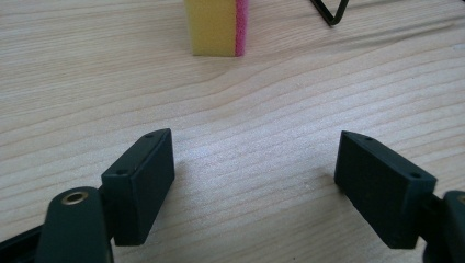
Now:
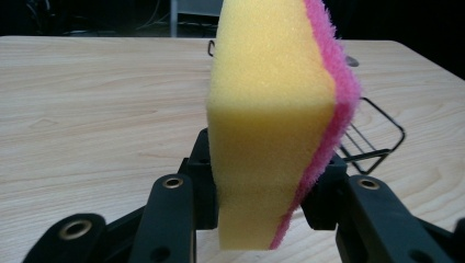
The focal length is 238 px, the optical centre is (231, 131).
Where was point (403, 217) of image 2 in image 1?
on the gripper
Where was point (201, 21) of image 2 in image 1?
out of view
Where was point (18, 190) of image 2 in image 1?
[13, 21]
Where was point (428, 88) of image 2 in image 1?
out of view
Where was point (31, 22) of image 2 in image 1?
out of view
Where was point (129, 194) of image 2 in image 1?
[136, 25]
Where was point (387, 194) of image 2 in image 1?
on the gripper
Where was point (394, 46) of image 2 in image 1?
out of view
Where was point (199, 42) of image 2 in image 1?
out of view
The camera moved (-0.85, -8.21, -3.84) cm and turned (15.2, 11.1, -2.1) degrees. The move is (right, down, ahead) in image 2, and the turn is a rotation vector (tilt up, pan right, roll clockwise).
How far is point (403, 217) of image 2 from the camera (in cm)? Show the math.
In image 1: it moves with the camera, so can't triangulate
Depth by eye: about 5.5 cm
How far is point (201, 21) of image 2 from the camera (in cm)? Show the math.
In image 1: out of view, so can't triangulate
Depth by eye: about 187.2 cm
